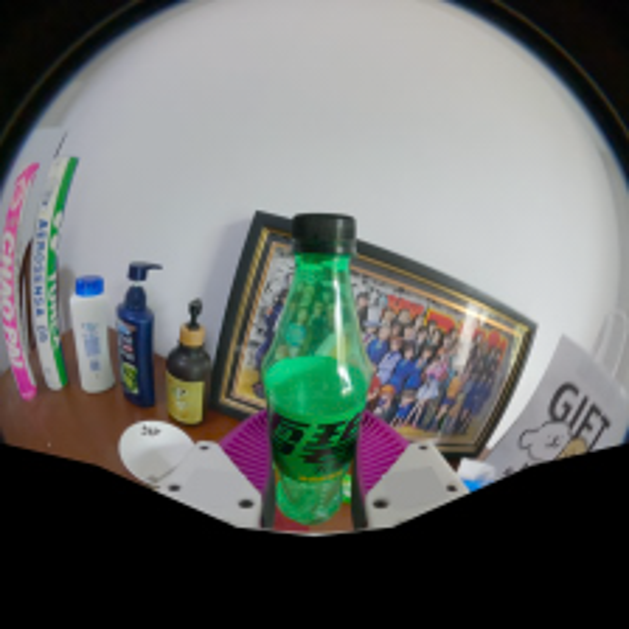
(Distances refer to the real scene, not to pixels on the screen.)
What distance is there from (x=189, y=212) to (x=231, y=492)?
488 millimetres

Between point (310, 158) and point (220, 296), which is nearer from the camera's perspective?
point (310, 158)

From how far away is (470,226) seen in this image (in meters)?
0.397

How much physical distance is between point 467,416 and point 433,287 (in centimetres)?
29.5

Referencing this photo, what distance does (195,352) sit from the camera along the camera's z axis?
316 mm

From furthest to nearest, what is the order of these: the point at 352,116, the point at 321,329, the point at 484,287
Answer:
the point at 484,287
the point at 352,116
the point at 321,329

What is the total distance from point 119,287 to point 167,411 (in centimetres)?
33.9

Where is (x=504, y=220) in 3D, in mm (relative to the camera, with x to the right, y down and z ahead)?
(418, -206, 388)

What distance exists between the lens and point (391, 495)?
0.064 metres

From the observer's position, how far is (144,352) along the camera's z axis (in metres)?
0.299

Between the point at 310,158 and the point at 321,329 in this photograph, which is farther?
the point at 310,158

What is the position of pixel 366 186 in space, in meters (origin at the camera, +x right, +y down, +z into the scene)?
(0.092, -0.226, 0.391)

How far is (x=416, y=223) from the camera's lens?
403 mm

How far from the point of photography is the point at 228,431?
37.0 centimetres

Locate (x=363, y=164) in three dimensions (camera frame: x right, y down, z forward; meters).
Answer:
(0.088, -0.270, 0.380)

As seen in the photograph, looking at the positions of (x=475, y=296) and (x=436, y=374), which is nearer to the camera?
(x=475, y=296)

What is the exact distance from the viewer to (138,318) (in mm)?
283

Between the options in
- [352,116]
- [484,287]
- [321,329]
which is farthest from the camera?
[484,287]

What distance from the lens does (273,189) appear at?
398 millimetres

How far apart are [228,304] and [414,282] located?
30.1cm

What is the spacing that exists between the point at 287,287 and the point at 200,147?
35.6 centimetres

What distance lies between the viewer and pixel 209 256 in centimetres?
43.2

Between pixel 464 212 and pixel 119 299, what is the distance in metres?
0.804
